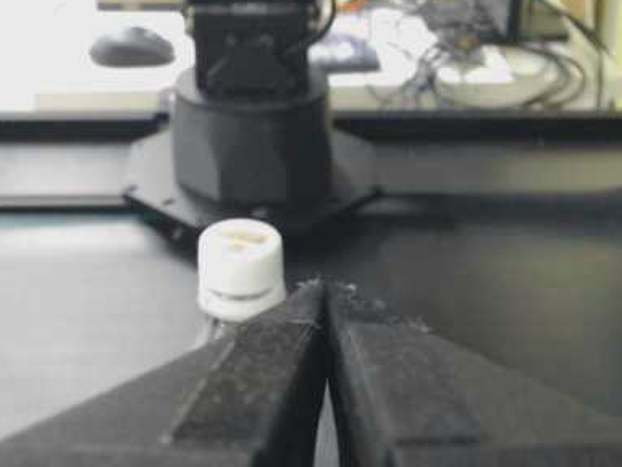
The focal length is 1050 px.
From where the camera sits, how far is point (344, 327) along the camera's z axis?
0.130 meters

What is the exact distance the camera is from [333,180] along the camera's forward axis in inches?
31.33

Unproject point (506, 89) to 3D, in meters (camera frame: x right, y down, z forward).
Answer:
(0.205, -0.151, 1.109)

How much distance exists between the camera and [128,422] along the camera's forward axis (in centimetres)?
9.4

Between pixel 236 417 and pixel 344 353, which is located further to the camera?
pixel 344 353

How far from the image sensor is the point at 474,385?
0.104 m

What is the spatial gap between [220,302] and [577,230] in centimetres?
47.9

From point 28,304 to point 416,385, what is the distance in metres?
0.631

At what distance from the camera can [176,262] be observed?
75.0cm

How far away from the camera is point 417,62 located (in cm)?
114.9

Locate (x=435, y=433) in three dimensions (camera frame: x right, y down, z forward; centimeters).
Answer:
(1.1, 1.7, 9.1)

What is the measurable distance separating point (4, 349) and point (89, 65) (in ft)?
1.835

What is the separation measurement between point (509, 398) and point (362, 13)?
1.243 meters

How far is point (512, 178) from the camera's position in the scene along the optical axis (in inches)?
34.21

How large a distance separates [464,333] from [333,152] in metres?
0.230

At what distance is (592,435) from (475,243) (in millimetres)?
693

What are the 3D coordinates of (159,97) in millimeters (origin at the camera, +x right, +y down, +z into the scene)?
(-152, -135, 1057)

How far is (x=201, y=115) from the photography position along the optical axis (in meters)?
0.740

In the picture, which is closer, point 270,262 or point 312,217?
point 270,262

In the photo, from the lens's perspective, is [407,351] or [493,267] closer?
[407,351]

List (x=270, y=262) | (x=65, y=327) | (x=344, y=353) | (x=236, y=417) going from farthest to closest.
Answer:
(x=65, y=327)
(x=270, y=262)
(x=344, y=353)
(x=236, y=417)

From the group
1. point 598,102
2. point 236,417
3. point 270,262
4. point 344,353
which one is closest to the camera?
point 236,417

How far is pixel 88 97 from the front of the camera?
109.0 cm
